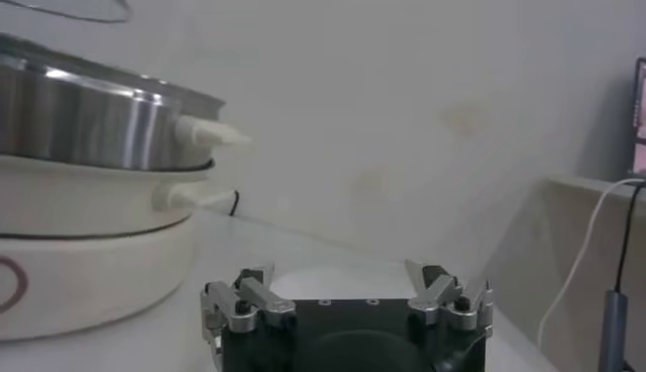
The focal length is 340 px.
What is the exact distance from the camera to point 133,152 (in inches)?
10.16

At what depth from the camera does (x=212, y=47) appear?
0.626 meters

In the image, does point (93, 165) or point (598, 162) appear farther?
point (598, 162)

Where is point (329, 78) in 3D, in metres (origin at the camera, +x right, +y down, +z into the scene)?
(0.005, -0.212, 0.636)

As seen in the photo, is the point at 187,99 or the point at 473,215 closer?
the point at 187,99

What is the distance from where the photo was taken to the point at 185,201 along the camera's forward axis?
0.929 feet

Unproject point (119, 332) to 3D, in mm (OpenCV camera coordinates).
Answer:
(-183, 125, 293)

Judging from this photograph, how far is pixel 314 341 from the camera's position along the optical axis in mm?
136

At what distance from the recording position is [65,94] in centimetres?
22.3

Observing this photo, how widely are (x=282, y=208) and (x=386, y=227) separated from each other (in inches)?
8.58

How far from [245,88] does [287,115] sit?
9.4 centimetres

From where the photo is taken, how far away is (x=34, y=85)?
21.4 centimetres

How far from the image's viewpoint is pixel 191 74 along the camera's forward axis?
25.03 inches

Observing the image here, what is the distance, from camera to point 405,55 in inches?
24.83

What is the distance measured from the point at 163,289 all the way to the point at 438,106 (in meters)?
0.558

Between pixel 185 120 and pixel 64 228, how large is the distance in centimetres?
12.0

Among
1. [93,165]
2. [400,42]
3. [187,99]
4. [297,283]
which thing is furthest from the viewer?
[400,42]

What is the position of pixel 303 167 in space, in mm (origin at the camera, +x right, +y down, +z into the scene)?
(-47, -45, 668)

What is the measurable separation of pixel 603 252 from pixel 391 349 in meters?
0.649

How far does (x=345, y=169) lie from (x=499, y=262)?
0.385 metres

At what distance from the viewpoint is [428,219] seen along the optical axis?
2.267 feet

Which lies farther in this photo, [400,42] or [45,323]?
[400,42]

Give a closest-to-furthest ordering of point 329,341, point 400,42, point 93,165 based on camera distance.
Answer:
point 329,341 < point 93,165 < point 400,42
